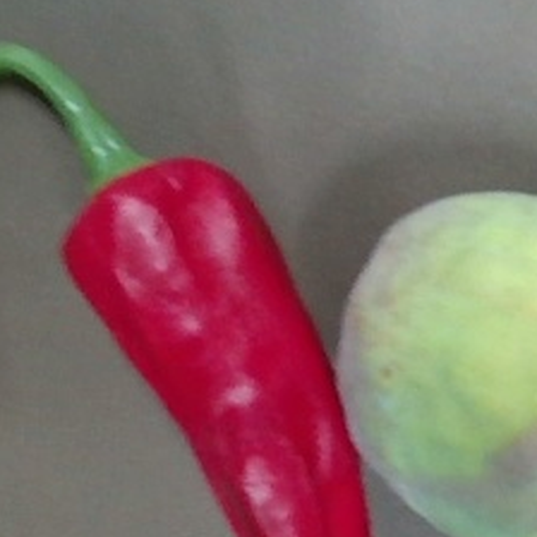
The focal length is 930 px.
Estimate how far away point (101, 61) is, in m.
0.210
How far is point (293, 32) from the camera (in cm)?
20.7
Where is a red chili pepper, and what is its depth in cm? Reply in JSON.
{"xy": [173, 257], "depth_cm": 18.2}
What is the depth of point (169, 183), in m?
0.184
